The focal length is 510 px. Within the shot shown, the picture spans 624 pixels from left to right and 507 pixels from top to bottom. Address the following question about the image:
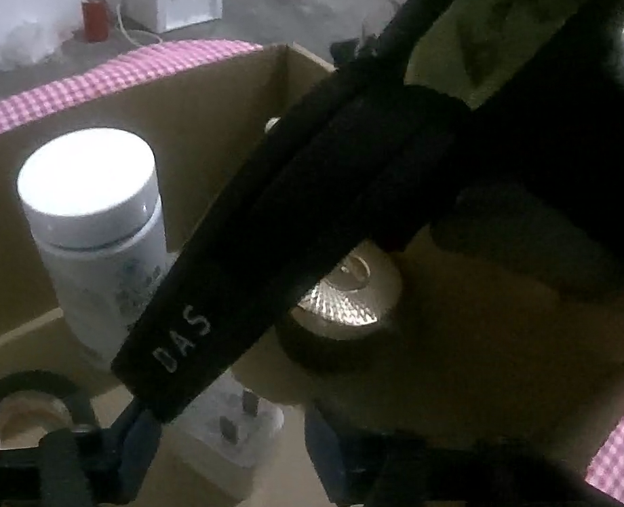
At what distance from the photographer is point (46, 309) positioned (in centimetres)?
23.3

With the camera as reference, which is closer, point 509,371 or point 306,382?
point 509,371

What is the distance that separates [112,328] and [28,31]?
4.972ft

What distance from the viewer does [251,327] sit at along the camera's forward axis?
85 millimetres

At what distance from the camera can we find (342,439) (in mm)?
101

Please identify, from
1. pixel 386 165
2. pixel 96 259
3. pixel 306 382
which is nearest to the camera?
pixel 386 165

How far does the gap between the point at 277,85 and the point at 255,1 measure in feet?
5.66

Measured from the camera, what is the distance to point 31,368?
213mm

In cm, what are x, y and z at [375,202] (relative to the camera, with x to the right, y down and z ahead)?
(0.9, -0.7, 7.1)

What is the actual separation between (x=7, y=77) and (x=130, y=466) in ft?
4.97

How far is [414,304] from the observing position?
0.803ft

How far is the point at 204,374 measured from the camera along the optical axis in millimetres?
93

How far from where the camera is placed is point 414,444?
0.318ft

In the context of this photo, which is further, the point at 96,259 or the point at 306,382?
the point at 306,382

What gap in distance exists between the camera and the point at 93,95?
1.170 ft

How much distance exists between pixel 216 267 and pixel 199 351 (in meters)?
0.02

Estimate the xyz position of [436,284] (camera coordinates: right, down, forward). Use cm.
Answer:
(5.7, 1.3, 22.8)

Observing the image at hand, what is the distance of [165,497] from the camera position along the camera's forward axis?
0.610ft

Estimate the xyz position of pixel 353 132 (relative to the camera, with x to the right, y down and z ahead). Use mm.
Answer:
(6, -17, 69)

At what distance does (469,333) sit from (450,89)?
0.17 metres

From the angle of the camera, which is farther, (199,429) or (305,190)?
(199,429)

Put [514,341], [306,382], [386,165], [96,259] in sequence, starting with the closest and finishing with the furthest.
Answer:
[386,165] < [96,259] < [514,341] < [306,382]

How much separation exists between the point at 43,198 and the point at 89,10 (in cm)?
151.5
